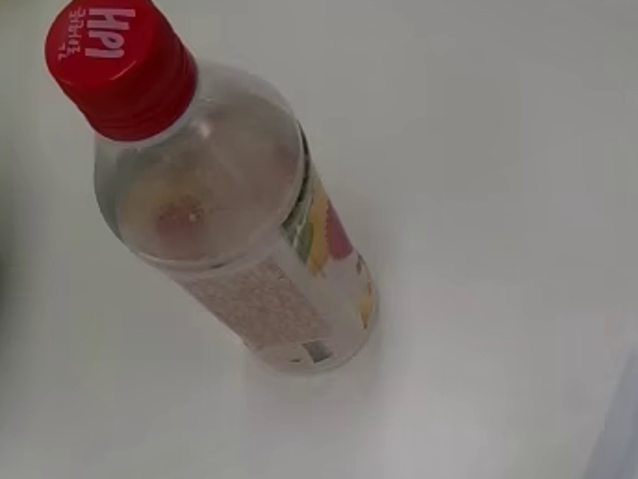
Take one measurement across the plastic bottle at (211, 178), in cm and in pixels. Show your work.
Physical size ≈ 6.4 cm
Opposite edges: (145, 259), (280, 96)
Apparent size = √((280 − 145)² + (259 − 96)²) = 212 px
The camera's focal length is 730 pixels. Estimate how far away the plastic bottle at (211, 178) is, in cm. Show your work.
Distance = focal length × physical size ÷ apparent size = 730 × 6.4 ÷ 212 = 22.0 cm
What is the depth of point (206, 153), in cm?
19.7
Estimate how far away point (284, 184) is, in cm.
21.7
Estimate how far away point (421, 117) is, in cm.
37.9
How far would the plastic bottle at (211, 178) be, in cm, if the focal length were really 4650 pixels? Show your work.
Distance = focal length × physical size ÷ apparent size = 4650 × 6.4 ÷ 212 = 140.4 cm
